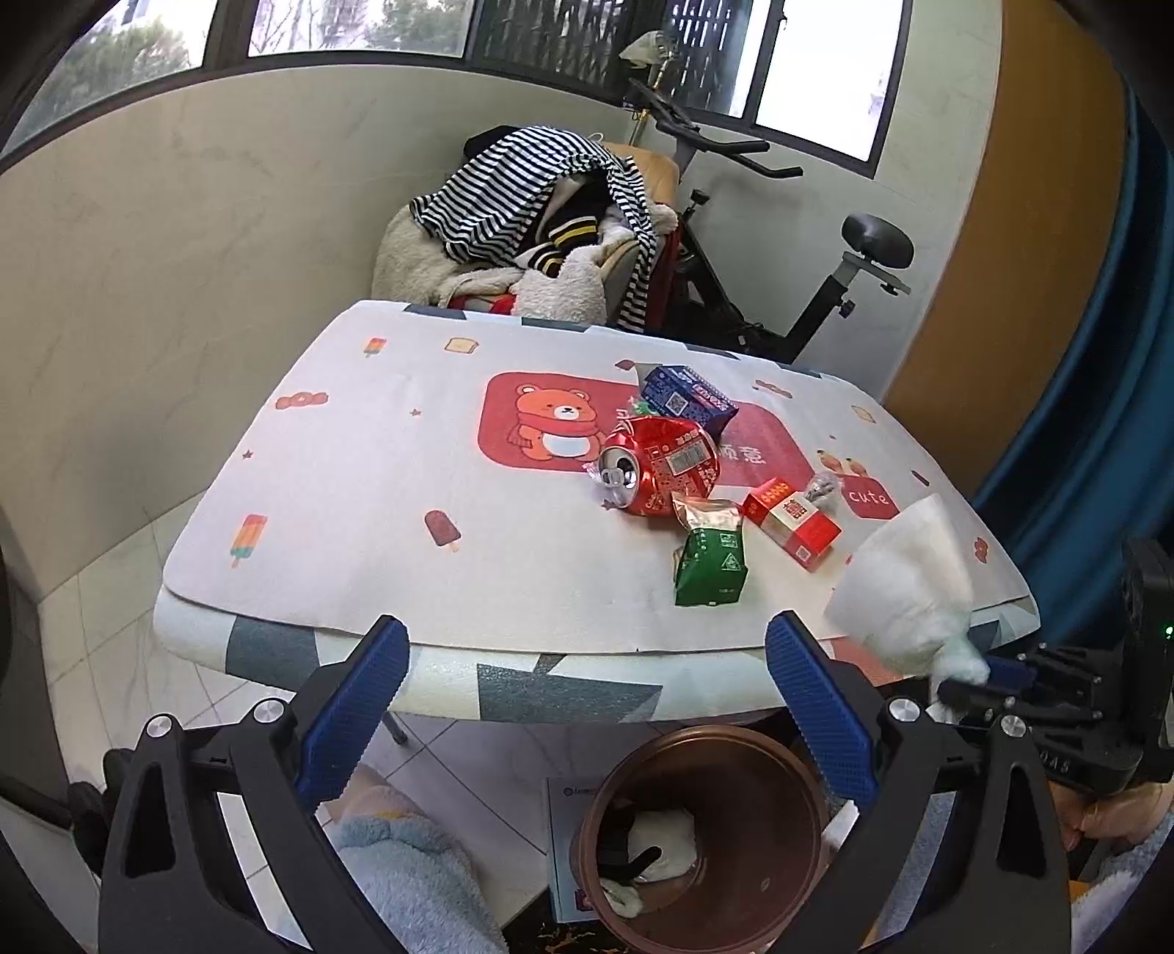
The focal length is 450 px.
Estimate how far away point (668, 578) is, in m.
0.337
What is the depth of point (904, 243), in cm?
80.4
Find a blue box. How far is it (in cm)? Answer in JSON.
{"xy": [674, 389], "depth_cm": 45.1}
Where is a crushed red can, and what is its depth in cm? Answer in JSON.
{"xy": [654, 459], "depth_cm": 38.9}
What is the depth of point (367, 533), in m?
0.314
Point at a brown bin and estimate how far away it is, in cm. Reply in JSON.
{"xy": [756, 806], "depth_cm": 41.4}
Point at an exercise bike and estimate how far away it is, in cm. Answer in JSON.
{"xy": [703, 316], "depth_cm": 119.8}
